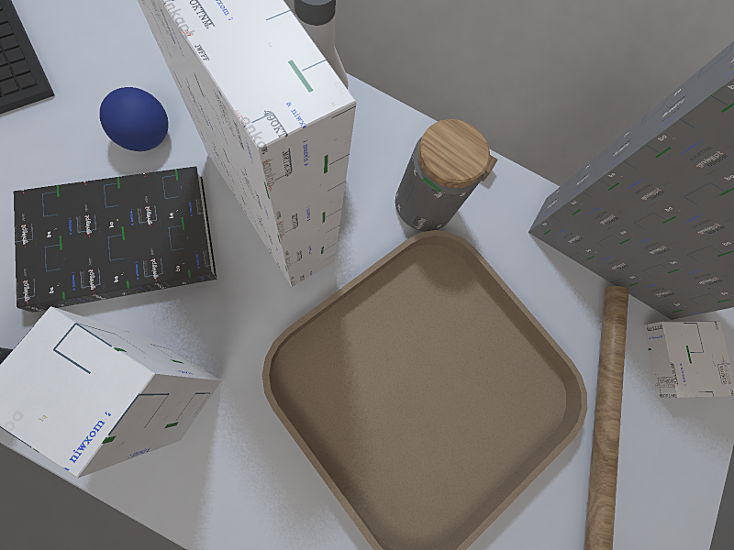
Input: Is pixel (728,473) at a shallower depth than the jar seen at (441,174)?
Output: no
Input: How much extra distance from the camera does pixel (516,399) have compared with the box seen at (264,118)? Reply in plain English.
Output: Looks like 10.2 inches.
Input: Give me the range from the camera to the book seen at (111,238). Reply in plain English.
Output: The camera is 17.3 inches from the book seen at (111,238).
